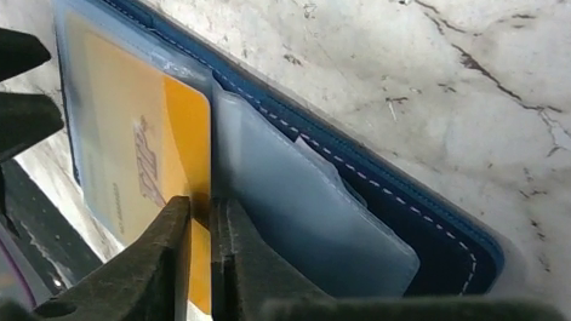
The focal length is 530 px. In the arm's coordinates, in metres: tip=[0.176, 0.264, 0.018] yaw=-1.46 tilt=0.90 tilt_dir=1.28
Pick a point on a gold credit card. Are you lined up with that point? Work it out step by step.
Gold credit card: pixel (186, 132)
Going straight down, the gripper lands at: (229, 192)
Gap right in the picture ≈ -0.008 m
Gap up in the picture ≈ 0.020 m
Picture right, in the arm's axes = (cos(yaw), sin(yaw)) = (cos(-1.46), sin(-1.46)) = (0.111, -0.994)
Picture up, in the arm's axes = (-sin(yaw), cos(yaw)) = (0.994, 0.111)
Move = gap right · picture right + gap up · picture up = -0.008 · (0.111, -0.994) + 0.020 · (0.994, 0.111) = (0.019, 0.010) m
New position = tip + move = (0.176, 0.264) + (0.019, 0.010) = (0.195, 0.274) m
Length of the move = √(0.019² + 0.010²) = 0.021 m
Lined up (within 0.02 m)? 0.021 ≥ 0.02, so no
